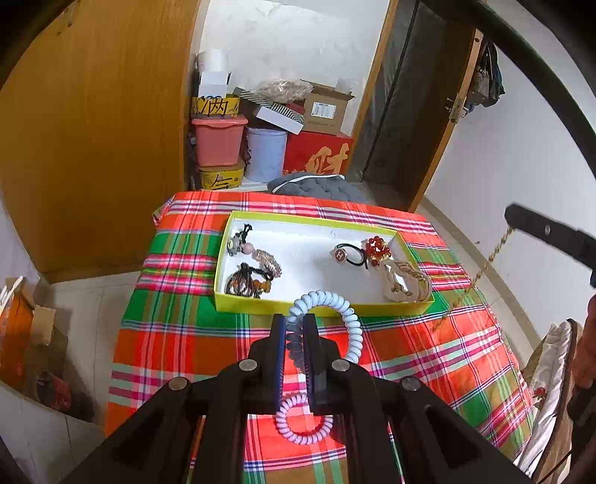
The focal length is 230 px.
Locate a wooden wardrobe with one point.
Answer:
[92, 130]

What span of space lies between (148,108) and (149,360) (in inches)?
23.83

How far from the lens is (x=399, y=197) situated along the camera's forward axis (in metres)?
1.92

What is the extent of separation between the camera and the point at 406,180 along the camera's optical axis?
1.86 m

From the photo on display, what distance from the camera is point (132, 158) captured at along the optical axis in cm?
48.8

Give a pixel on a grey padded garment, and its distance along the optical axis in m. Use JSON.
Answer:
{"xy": [316, 186], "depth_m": 0.949}

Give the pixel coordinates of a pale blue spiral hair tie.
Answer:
[323, 327]

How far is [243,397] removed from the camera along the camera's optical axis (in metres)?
0.07

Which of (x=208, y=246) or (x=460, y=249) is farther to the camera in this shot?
(x=460, y=249)

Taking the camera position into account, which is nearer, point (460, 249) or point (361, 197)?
point (361, 197)

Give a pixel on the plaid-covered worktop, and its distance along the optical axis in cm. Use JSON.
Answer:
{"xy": [429, 372], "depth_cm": 22.5}

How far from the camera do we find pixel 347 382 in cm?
7.0

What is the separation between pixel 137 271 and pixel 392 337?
956mm

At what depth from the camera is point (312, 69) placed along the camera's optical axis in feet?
2.92

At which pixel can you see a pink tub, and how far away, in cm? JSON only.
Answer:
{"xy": [219, 140], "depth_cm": 77.3}

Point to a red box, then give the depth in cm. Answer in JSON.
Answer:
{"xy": [319, 156], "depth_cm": 113.9}

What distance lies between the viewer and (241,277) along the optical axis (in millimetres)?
264

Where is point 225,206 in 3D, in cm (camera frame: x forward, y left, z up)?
(37.8, 12.2, 9.3)

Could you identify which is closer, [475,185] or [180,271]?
[180,271]

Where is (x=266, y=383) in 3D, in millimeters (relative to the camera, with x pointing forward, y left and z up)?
(73, 10, -44)

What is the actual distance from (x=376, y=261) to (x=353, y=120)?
122.5 cm

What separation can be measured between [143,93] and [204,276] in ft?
1.77

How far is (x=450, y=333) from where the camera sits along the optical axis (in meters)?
0.27
